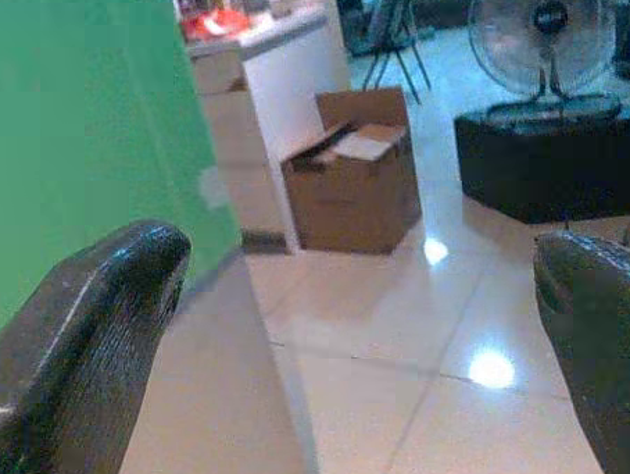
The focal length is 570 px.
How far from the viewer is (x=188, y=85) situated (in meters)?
0.557

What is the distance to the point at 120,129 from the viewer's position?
493 millimetres

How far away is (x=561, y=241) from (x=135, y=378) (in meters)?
0.073

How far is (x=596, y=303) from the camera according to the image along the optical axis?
0.084m

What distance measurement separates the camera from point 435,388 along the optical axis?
1.199 m

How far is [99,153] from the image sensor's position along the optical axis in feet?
1.565

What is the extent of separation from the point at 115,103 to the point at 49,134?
2.75 inches

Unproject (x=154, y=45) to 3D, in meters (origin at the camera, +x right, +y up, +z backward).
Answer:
(-0.150, 0.179, -0.518)

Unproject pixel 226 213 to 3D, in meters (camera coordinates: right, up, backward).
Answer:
(-0.096, 0.026, -0.616)

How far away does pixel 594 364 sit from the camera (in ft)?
0.271

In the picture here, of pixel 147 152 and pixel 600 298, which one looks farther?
pixel 147 152

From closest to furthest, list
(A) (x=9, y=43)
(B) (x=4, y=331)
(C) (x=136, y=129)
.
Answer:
(B) (x=4, y=331), (A) (x=9, y=43), (C) (x=136, y=129)

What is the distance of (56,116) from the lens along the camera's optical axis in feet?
1.449

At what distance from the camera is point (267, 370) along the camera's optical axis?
711 millimetres

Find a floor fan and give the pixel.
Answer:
[544,14]

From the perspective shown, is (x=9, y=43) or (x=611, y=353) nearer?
(x=611, y=353)
